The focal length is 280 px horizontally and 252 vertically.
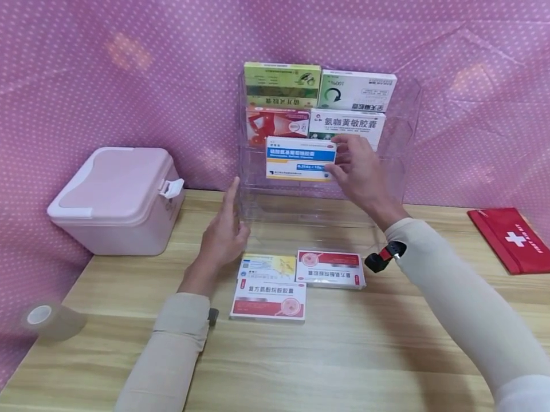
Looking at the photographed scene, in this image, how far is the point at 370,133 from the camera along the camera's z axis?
488 millimetres

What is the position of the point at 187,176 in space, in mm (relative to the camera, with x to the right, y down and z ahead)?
(-221, -82, 728)

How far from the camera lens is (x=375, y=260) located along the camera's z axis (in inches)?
16.30

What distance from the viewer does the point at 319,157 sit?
49.1 centimetres

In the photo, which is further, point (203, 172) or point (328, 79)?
point (203, 172)

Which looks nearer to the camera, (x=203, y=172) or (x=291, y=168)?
(x=291, y=168)

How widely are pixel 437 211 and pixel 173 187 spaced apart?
66.9cm

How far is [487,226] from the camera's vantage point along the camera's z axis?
629 millimetres

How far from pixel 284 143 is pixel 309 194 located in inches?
9.82

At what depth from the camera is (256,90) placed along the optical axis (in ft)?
1.590

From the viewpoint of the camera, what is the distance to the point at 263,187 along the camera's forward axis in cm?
71.3

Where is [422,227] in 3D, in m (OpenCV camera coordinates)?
(0.204, 0.032, 0.364)

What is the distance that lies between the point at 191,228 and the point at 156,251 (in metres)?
0.091

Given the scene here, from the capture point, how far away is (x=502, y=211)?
0.662m

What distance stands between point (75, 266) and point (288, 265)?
441 mm

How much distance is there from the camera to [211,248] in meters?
0.463

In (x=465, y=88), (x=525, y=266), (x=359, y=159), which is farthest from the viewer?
(x=525, y=266)

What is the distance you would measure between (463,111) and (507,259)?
0.370m

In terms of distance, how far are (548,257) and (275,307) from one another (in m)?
0.616

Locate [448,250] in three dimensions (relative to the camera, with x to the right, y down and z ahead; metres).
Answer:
(0.229, 0.065, 0.344)

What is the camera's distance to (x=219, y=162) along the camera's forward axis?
0.650 meters

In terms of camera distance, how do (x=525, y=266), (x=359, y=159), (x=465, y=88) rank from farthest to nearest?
1. (x=525, y=266)
2. (x=465, y=88)
3. (x=359, y=159)

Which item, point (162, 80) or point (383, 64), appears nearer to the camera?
point (383, 64)
